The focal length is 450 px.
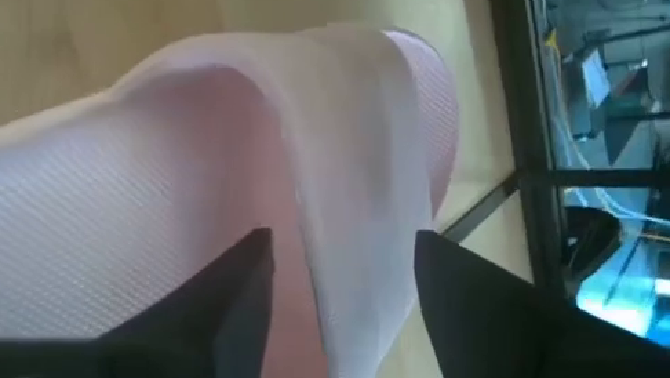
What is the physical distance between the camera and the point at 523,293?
0.076 m

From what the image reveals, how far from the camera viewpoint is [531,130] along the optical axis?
299 mm

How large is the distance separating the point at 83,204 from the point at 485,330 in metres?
0.092

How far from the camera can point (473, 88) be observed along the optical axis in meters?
0.276

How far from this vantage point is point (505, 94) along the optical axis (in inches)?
11.83

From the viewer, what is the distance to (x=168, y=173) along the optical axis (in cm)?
11.9

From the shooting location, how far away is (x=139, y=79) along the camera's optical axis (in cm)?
10.6

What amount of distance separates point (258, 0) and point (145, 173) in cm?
8.2

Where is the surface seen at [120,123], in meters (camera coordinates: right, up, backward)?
(-0.054, 0.016, -0.108)

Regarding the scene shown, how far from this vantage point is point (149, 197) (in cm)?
11.7

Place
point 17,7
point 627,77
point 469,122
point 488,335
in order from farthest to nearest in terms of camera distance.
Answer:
point 627,77
point 469,122
point 17,7
point 488,335

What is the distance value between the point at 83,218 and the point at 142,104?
3.2 centimetres

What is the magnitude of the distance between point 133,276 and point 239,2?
0.323ft

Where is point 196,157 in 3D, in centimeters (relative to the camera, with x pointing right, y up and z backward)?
(-3.9, 0.9, -12.2)

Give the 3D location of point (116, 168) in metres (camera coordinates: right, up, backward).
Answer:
(-0.055, 0.005, -0.109)

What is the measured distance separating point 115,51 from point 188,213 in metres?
0.051

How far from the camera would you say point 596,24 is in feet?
8.979

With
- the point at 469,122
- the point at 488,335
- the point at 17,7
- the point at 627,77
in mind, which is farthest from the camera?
the point at 627,77

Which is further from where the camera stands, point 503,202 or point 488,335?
point 503,202

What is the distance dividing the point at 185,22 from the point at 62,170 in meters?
0.065

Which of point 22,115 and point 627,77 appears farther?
point 627,77

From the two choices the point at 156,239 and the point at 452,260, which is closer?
the point at 452,260

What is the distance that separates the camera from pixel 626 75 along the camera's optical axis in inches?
117.71
